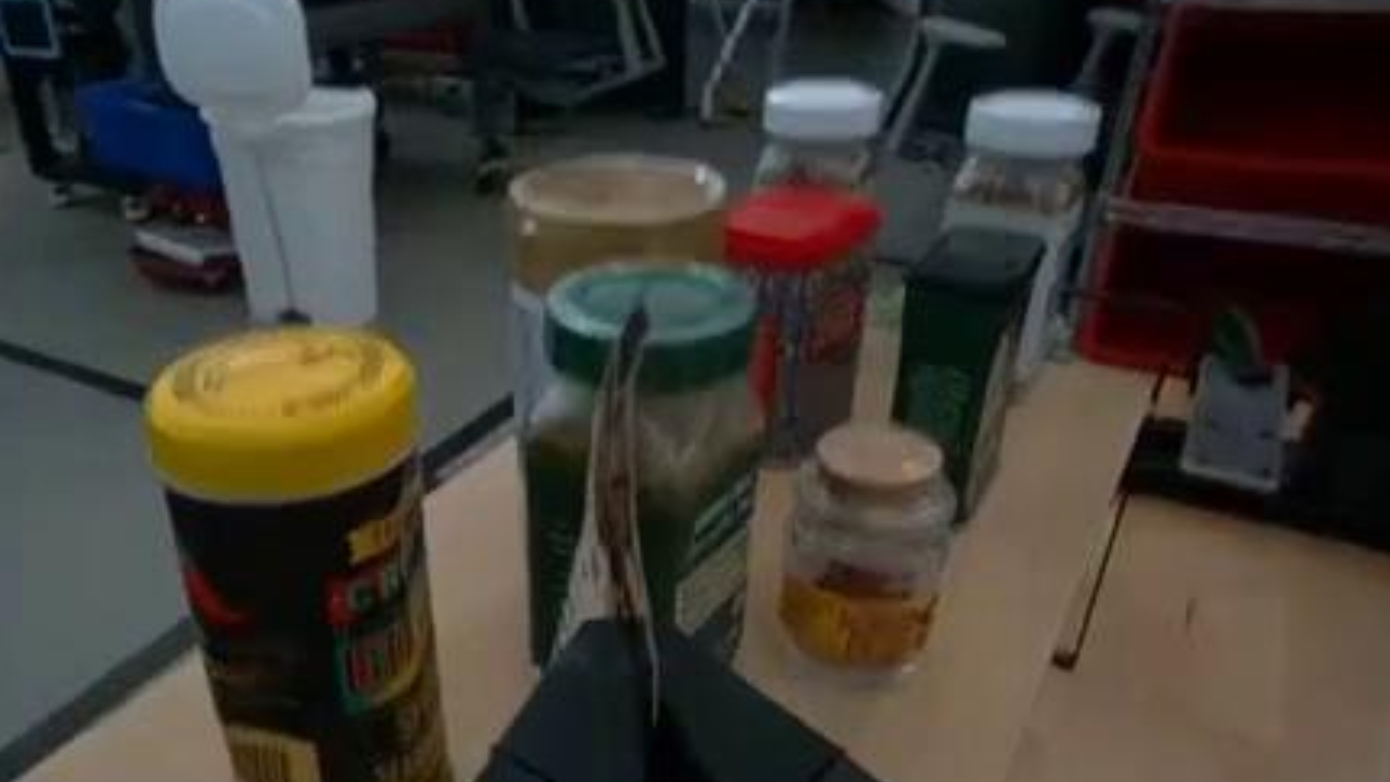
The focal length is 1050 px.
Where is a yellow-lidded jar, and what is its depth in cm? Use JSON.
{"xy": [286, 405], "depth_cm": 17.8}
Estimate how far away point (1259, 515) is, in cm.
59.6
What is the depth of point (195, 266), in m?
3.056
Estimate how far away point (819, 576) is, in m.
0.264
